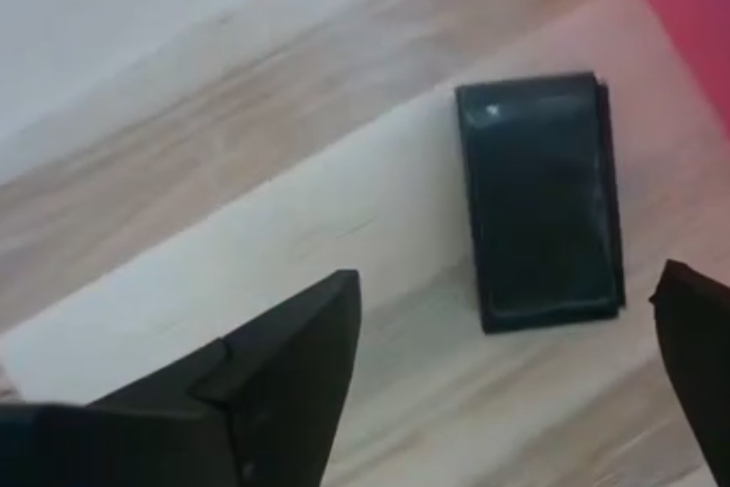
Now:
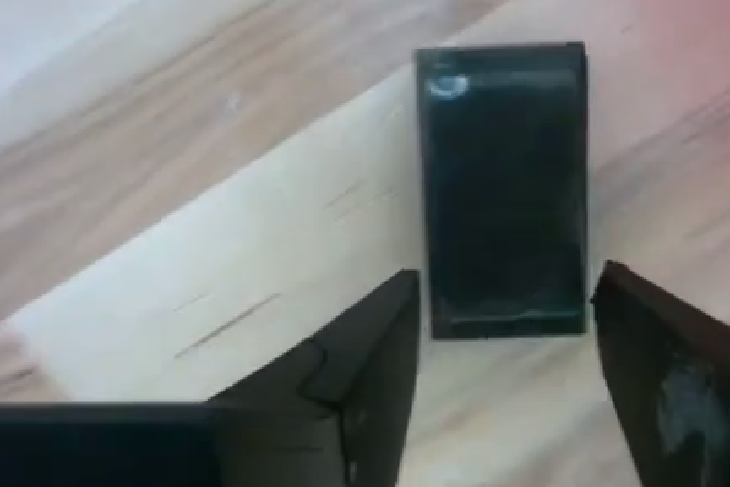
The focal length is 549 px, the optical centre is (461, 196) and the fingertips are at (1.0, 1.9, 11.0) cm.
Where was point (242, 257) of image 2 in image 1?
[224, 283]
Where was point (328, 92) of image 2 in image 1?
[307, 140]
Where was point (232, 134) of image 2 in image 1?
[219, 174]
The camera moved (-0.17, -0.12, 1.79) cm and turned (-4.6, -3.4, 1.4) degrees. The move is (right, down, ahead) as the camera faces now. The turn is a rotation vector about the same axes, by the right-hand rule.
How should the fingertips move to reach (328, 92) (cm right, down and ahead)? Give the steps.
Same point in image 1: (307, 140)
Lens distortion: small
Corrected for the turn = (307, 140) rotated by (4.6, 3.4, -1.4) degrees = (338, 100)
Shift in x = 338 - 328 = 10 px
Pixels from centre = 338 - 461 = -123 px
Depth = (focal length * move right - pixels from centre * move ahead) / shift = (549 * (-0.17) - (-123) * 1.79) / 10 = (-93.33 - (-220.17)) / 10 = 126.84 / 10 = 12.7 cm
Right of the camera = (x - centre x) * depth / focal length = (328 - 461) * 12.7 / 549 = -3.1 cm
Down from the camera = (y - centre y) * depth / focal length = (92 - 196) * 12.7 / 549 = -2.4 cm
Offset = (right, down, depth) - fingertips = (-3.1, -2.4, 12.7) - (1.0, 1.9, 11.0) = (-4.1, -4.3, 1.7) cm
Between the fingers? no
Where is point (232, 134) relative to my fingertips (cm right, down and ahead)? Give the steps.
Same point in image 1: (219, 174)
Lens distortion: small
Corrected for the turn = (219, 174) rotated by (4.6, 3.4, -1.4) degrees = (255, 136)
Shift in x = 255 - 232 = 23 px
Pixels from centre = 255 - 461 = -206 px
Depth = (focal length * move right - pixels from centre * move ahead) / shift = (549 * (-0.17) - (-206) * 1.79) / 23 = (-93.33 - (-368.74)) / 23 = 275.41 / 23 = 12.0 cm
Right of the camera = (x - centre x) * depth / focal length = (232 - 461) * 12.0 / 549 = -5.0 cm
Down from the camera = (y - centre y) * depth / focal length = (134 - 196) * 12.0 / 549 = -1.4 cm
Offset = (right, down, depth) - fingertips = (-5.0, -1.4, 12.0) - (1.0, 1.9, 11.0) = (-6.0, -3.3, 1.0) cm
Between the fingers? no
